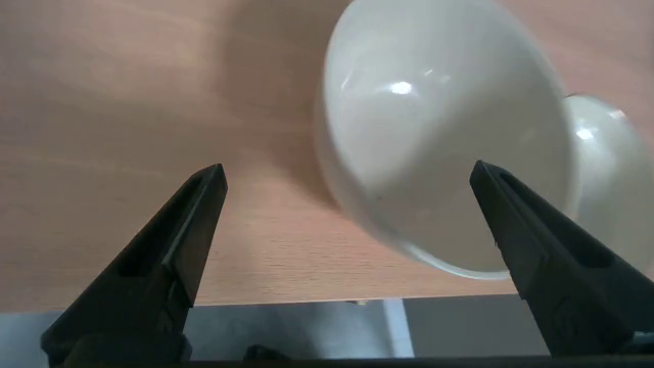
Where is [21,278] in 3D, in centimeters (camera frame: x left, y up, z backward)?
(9.9, -2.9, -10.7)

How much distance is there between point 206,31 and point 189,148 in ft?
0.177

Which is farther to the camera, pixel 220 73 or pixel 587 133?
pixel 587 133

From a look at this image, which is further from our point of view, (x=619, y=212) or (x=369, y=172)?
(x=619, y=212)

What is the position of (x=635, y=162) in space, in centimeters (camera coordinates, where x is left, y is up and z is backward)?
(-25.1, 2.1, -26.5)

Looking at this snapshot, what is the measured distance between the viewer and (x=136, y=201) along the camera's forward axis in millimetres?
119

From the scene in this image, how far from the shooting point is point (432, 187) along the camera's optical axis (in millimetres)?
173

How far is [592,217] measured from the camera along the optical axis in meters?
0.231

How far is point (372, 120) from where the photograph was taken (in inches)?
6.53

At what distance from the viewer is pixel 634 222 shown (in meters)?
0.251

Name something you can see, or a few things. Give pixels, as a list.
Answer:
- ribbed bowl [439,133]

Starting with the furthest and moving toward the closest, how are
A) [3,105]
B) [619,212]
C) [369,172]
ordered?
[619,212]
[369,172]
[3,105]

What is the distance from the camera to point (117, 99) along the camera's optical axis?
123mm

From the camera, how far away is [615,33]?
30.8 cm

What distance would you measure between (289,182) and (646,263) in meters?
0.275

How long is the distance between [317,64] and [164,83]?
7.0 cm

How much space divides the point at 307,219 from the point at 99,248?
0.078 m

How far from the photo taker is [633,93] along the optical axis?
0.998ft
